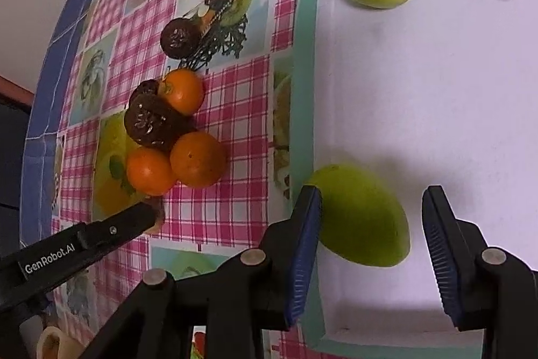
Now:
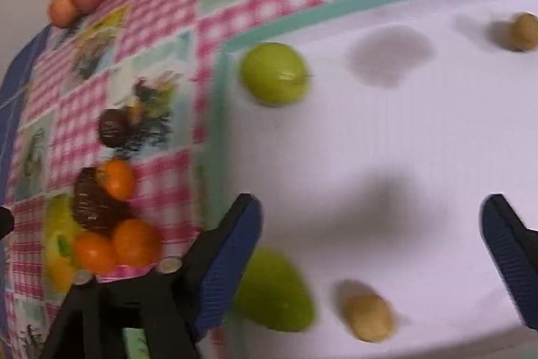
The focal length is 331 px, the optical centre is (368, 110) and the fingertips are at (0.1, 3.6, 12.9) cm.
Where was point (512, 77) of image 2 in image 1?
out of view
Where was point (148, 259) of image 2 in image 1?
[211, 179]
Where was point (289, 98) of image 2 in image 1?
out of view
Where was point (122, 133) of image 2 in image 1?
[190, 42]
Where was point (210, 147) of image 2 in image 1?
[292, 53]
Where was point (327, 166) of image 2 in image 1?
[433, 77]
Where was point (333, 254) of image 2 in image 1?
[434, 178]
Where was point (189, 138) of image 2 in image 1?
[268, 44]
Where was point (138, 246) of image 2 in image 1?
[200, 163]
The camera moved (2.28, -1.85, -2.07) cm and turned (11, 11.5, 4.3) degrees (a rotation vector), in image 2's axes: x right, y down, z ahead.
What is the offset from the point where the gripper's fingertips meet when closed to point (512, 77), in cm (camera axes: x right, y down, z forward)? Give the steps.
Match in image 1: out of view, so can't triangulate
Depth: about 19.5 cm
Right of the camera: about 9.2 cm
Down from the camera: about -2.1 cm
From the fingertips = (right, down, depth) - fingertips = (9.2, -2.1, 19.5) - (0.1, 3.6, 12.9) = (9.1, -5.7, 6.6) cm
Between the fingers? no
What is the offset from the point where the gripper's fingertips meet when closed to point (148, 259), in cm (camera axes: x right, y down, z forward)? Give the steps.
Match in image 1: (211, 179)
Lens distortion: too large to triangulate
Depth: about 16.8 cm
Right of the camera: about -14.7 cm
Down from the camera: about 10.0 cm
From the fingertips = (right, down, depth) - fingertips = (-14.7, 10.0, 16.8) - (0.1, 3.6, 12.9) = (-14.8, 6.4, 3.9) cm
Between the fingers? no
